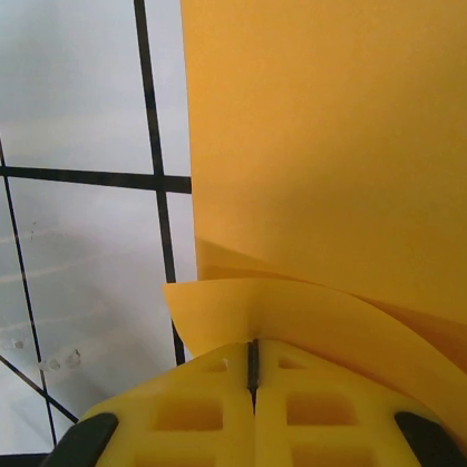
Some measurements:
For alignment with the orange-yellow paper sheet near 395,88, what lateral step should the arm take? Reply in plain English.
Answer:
Lining my fingers up with the orange-yellow paper sheet near 395,88 takes a sideways move of 2.0 cm right.
